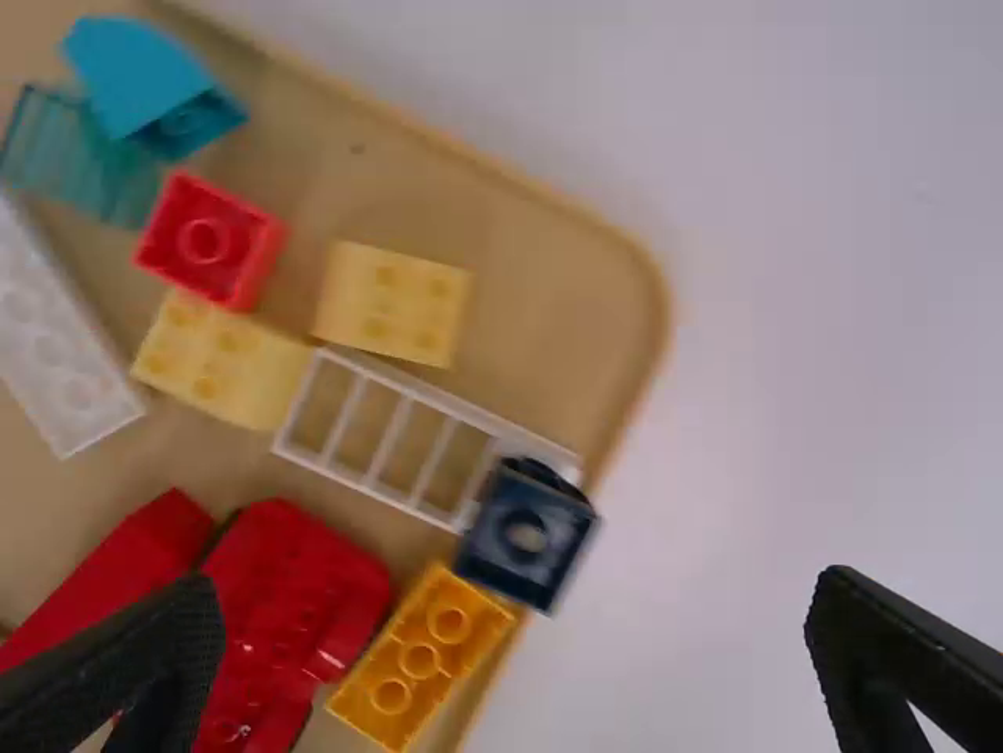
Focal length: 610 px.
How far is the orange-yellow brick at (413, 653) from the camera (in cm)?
21.4
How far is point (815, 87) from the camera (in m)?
0.213
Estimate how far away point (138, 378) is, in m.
0.208
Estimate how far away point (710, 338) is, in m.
0.222
